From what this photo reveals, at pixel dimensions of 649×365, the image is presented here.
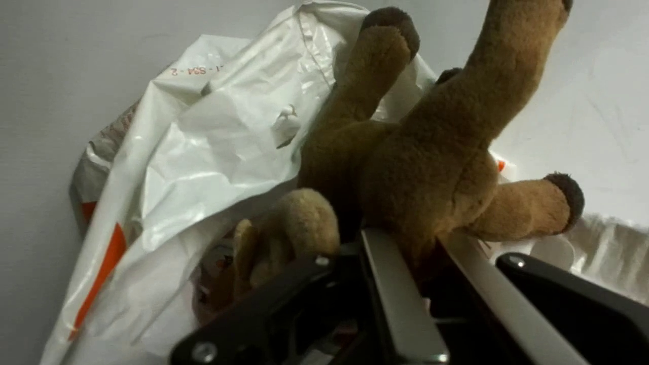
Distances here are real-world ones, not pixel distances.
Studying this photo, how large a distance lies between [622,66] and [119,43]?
0.336 meters

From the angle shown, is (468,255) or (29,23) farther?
(29,23)

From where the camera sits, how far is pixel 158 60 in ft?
0.890

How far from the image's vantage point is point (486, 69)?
0.381 feet

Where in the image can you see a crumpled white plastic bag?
[218,142]

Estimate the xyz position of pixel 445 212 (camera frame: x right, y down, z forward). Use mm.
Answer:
(40, 10, 125)

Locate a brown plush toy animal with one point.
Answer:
(430, 167)

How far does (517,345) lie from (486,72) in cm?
7.9

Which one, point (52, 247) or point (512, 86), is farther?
point (52, 247)

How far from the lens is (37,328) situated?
37.1cm

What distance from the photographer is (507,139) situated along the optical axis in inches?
9.85

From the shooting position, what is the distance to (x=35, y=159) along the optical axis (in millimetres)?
311

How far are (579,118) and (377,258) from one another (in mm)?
205

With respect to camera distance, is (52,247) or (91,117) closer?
(91,117)

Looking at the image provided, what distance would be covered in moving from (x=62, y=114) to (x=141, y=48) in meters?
0.089

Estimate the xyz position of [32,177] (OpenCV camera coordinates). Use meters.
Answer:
(-0.250, -0.006, 0.317)

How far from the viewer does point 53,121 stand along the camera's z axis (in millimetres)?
298

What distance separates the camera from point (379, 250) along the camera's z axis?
0.116 meters

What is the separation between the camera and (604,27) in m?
0.224
